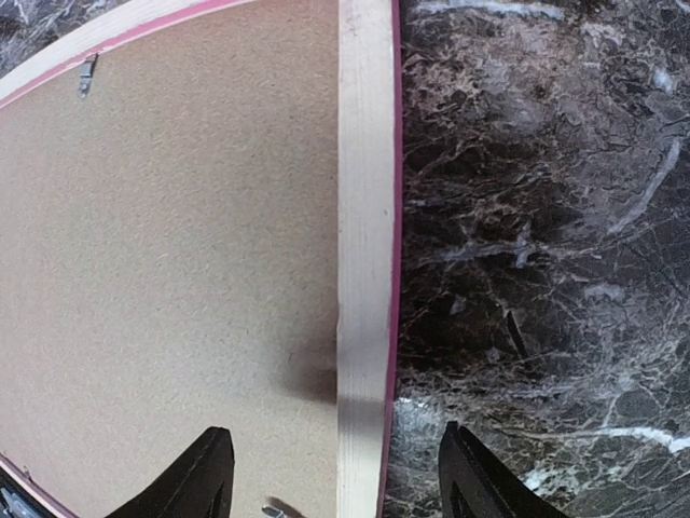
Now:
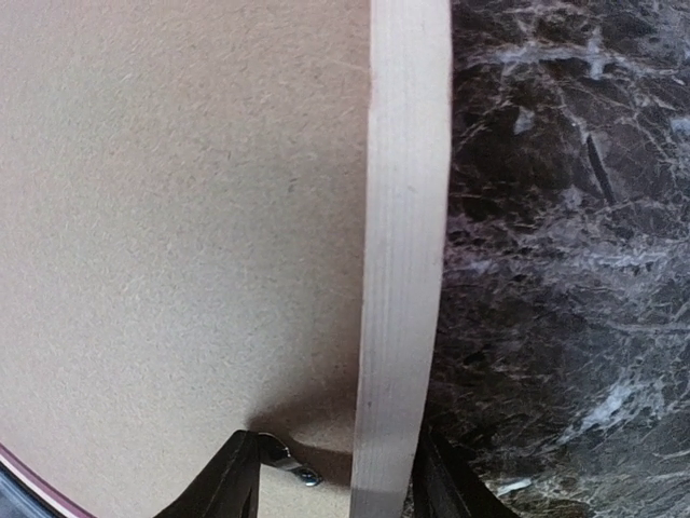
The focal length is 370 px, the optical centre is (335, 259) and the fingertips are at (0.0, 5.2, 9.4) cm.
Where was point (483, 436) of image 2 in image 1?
[433, 502]
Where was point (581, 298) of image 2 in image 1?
[500, 418]
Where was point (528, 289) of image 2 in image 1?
[459, 413]
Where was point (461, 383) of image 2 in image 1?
[415, 468]
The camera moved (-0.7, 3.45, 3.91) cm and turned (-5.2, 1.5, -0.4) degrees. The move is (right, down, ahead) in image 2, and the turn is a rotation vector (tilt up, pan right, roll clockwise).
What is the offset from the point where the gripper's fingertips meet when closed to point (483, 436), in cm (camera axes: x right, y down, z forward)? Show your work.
Match in image 1: (433, 502)
Lens distortion: large, but it has little effect on this depth
With the camera's turn undone = (433, 502) rotated by (5.2, -1.5, 0.4) degrees = (416, 456)
Shift in x = 416 − 483 = -67 px
Pixels from centre = 416 − 335 = 81 px
Depth = (focal length × move right − pixels from centre × move ahead) / shift = (370 × (-0.7) − 81 × 3.91) / (-67) = (-259 − 316.71) / (-67) = -575.71 / (-67) = 8.6 cm
Right of the camera ≈ 4.0 cm
Down from the camera ≈ 4.7 cm
From the fingertips = (right, down, depth) − fingertips = (4.0, 4.7, 8.6) − (0.0, 5.2, 9.4) = (4.0, -0.5, -0.8) cm
Between the fingers? maybe
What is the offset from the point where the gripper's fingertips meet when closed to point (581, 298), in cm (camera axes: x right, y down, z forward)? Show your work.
Match in image 1: (500, 418)
Lens distortion: too large to triangulate
Depth ≈ 7.5 cm
Right of the camera ≈ 5.9 cm
Down from the camera ≈ 0.9 cm
From the fingertips = (right, down, depth) − fingertips = (5.9, 0.9, 7.5) − (0.0, 5.2, 9.4) = (5.9, -4.3, -1.9) cm
Between the fingers? no
